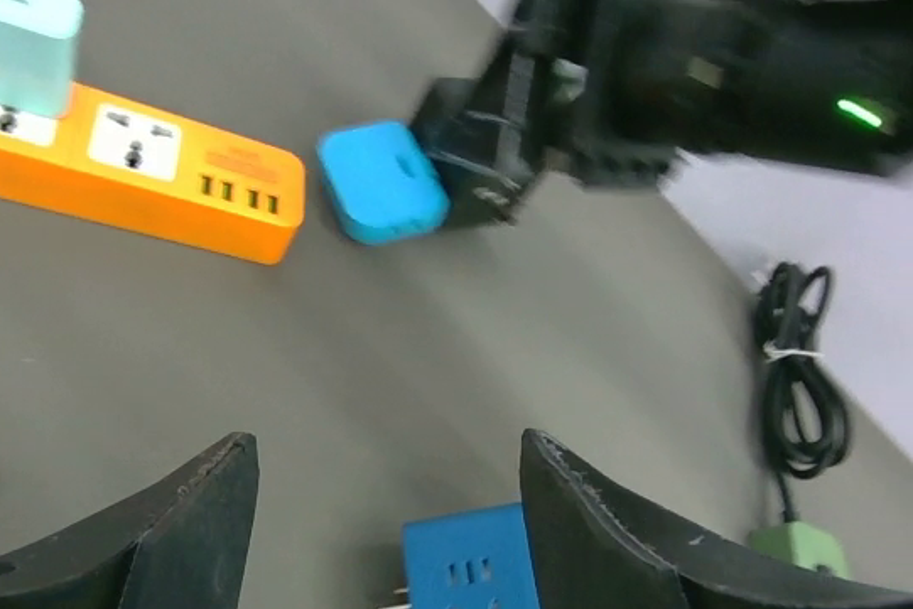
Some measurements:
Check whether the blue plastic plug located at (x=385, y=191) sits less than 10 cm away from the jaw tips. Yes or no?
No

